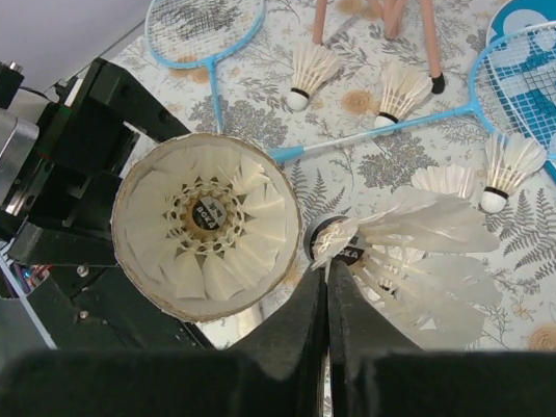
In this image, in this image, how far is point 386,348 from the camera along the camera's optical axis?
0.076m

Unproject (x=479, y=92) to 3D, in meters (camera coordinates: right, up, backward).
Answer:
(0.250, 0.145, -0.534)

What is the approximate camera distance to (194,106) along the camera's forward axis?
2.157 ft

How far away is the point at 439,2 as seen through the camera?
0.621 meters

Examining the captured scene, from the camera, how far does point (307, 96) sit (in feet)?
1.941

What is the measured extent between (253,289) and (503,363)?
14.3cm

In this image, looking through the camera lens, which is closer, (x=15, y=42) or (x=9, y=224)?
(x=9, y=224)

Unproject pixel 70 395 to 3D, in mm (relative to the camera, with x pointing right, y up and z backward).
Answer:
(-15, -13, -34)

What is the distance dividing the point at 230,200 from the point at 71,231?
0.137m

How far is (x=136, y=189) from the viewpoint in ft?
0.513

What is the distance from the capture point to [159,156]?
156 mm

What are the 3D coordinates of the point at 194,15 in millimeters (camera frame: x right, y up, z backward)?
(-131, 310, -742)

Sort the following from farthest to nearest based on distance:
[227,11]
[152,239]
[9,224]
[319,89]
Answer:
1. [227,11]
2. [319,89]
3. [9,224]
4. [152,239]

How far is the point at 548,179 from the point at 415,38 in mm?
267

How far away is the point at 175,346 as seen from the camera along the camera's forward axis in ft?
1.673

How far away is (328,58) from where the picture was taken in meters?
0.574

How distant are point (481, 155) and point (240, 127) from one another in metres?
0.314

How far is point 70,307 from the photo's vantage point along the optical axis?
0.564 meters

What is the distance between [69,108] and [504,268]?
41.2cm

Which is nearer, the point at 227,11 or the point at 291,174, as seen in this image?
the point at 291,174

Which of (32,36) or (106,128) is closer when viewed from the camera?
(106,128)

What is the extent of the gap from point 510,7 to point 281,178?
21.83 inches

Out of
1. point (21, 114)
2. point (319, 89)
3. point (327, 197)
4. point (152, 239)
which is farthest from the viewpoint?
point (319, 89)
